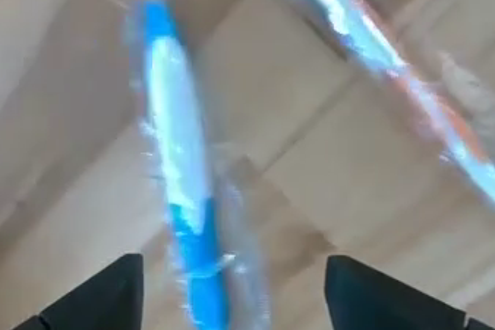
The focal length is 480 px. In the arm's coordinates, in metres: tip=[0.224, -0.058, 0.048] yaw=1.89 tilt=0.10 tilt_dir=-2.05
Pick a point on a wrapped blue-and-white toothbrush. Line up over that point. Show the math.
Wrapped blue-and-white toothbrush: pixel (188, 207)
Where the gripper would land: (233, 217)
Gap right in the image ≈ -0.015 m
Gap up in the image ≈ 0.004 m
Image right, in the arm's axes = (cos(yaw), sin(yaw)) = (cos(1.89), sin(1.89)) = (-0.314, 0.949)
Image up, in the arm's axes = (-sin(yaw), cos(yaw)) = (-0.949, -0.314)
Move = gap right * image right + gap up * image up = -0.015 * (-0.314, 0.949) + 0.004 * (-0.949, -0.314) = (0.001, -0.015) m
New position = tip + move = (0.224, -0.058) + (0.001, -0.015) = (0.225, -0.073) m
Distance to move = sqrt(0.001^2 + (-0.015)^2) = 0.015 m
Lined up already (within 0.02 m)? 0.015 < 0.02, so yes
